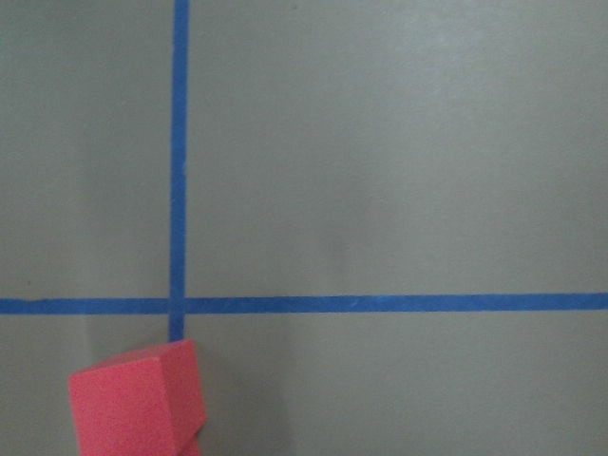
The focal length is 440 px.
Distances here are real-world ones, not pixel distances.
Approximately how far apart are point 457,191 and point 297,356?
0.140m

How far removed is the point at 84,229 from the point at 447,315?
0.770ft

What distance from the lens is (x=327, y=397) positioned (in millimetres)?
264

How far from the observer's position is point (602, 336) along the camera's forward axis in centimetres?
25.6

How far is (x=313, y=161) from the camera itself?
0.275 m

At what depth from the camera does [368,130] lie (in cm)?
27.4

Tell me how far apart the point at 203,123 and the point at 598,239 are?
0.252 meters

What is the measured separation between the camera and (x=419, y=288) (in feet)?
0.870

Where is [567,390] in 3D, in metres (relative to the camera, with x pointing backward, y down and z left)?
(-0.255, 0.096, -0.154)

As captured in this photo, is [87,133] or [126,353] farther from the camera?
[87,133]

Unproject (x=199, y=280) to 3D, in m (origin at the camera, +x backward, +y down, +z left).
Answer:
(-0.275, 0.034, 0.066)

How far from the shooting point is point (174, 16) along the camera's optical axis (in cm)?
28.8

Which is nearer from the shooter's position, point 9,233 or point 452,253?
point 452,253

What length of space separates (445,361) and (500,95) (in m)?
0.166

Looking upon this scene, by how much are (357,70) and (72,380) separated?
240 mm

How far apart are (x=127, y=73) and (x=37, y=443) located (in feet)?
0.797

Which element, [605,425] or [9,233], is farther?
[9,233]

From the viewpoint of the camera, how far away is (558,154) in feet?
0.870

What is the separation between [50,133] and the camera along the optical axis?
289 millimetres

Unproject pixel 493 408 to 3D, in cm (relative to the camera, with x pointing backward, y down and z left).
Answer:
(-25.7, 10.7, -11.1)

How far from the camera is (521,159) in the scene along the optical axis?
0.267 meters
